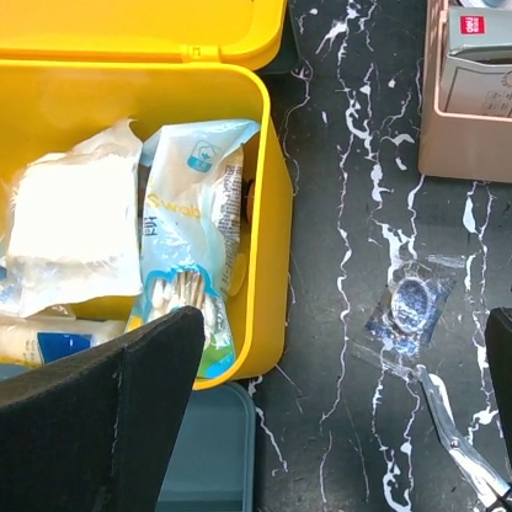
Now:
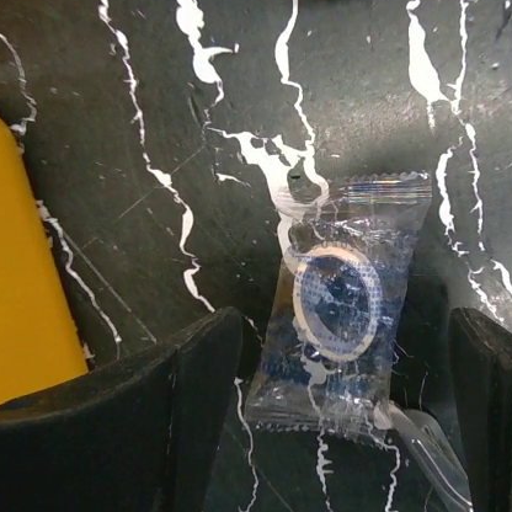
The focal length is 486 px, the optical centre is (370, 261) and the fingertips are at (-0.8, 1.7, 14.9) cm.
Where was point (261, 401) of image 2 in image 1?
[361, 343]
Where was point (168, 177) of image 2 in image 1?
[345, 234]
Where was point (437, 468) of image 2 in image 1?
[438, 413]
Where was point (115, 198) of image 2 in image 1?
[318, 236]
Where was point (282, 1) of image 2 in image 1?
[416, 178]
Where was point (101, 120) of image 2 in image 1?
[324, 202]
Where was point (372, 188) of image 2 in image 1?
[437, 260]
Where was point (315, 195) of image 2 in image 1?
[410, 258]
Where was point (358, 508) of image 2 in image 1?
[389, 430]
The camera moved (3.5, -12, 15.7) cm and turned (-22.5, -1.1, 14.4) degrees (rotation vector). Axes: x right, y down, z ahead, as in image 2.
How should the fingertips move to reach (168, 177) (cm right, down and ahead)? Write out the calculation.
Match in image 1: (345, 234)
Lens distortion: small
Corrected for the turn = (345, 234) rotated by (22.5, 1.1, -14.4) degrees = (320, 37)
Parallax in x = 320 − 168 = 152 px
Pixels from centre = 320 − 370 = -50 px
Depth = (focal length × move right − pixels from centre × move ahead) ÷ parallax = (486 × 3.5 − (-50) × 15.7) ÷ 152 = (1701 − (-785)) ÷ 152 = 2486 ÷ 152 = 16.4 cm
Right of the camera = (x − centre x) × depth ÷ focal length = (168 − 370) × 16.4 ÷ 486 = -6.8 cm
Down from the camera = (y − centre y) × depth ÷ focal length = (177 − 261) × 16.4 ÷ 486 = -2.8 cm
Offset = (right, down, depth) − fingertips = (-6.8, -2.8, 16.4) − (-0.8, 1.7, 14.9) = (-6.0, -4.5, 1.5) cm
Would the fingertips close on that exact spot? no
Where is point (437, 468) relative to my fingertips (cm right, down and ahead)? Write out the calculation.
Match in image 1: (438, 413)
Lens distortion: small
Corrected for the turn = (438, 413) rotated by (22.5, 1.1, -14.4) degrees = (456, 197)
Parallax in y = 197 − 468 = -271 px
Pixels from centre = 197 − 261 = -64 px
Depth = (focal length × move down − pixels from centre × move ahead) ÷ parallax = (486 × (-12) − (-64) × 15.7) ÷ (-271) = (-5832 − (-1004.8)) ÷ (-271) = -4827.2 ÷ (-271) = 17.8 cm
Right of the camera = (x − centre x) × depth ÷ focal length = (437 − 370) × 17.8 ÷ 486 = 2.5 cm
Down from the camera = (y − centre y) × depth ÷ focal length = (468 − 261) × 17.8 ÷ 486 = 7.6 cm
Offset = (right, down, depth) − fingertips = (2.5, 7.6, 17.8) − (-0.8, 1.7, 14.9) = (3.3, 5.9, 2.9) cm
Would the fingertips close on that exact spot? no
